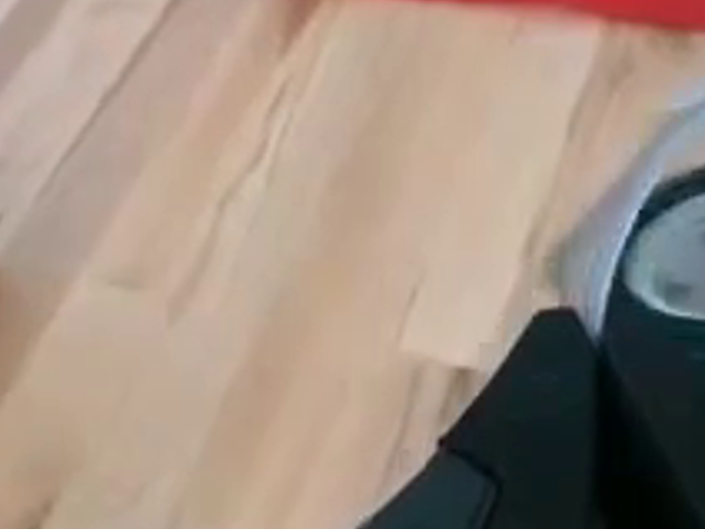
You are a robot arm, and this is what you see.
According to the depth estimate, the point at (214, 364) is 42.0 centimeters from the camera.
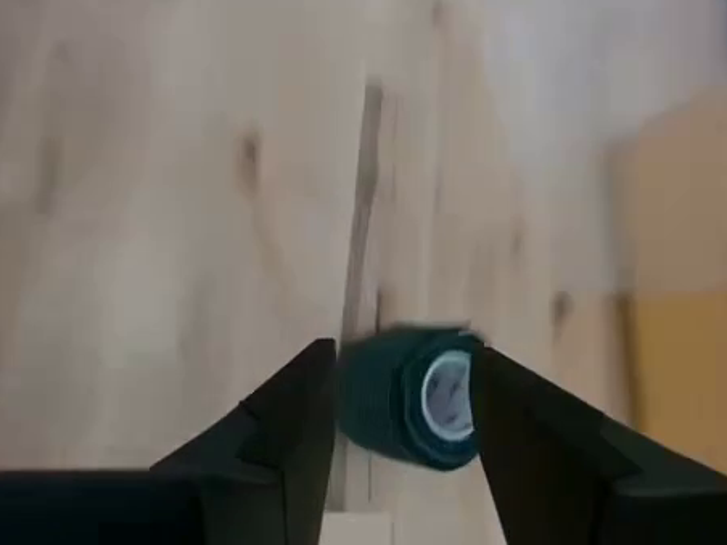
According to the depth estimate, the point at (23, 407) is 16.5 centimeters from the camera.
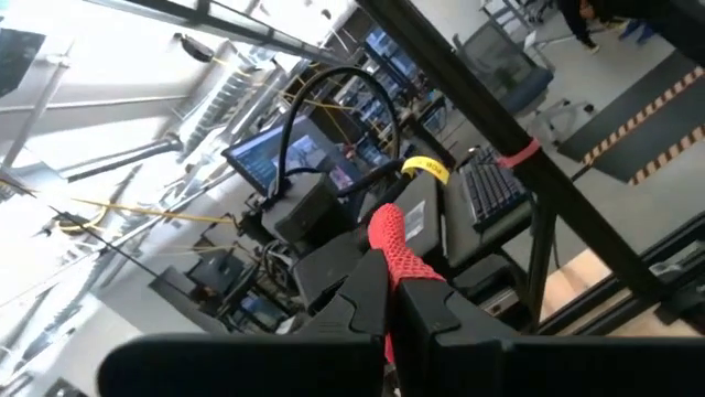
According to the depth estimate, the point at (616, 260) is 49.3 centimeters from the camera.
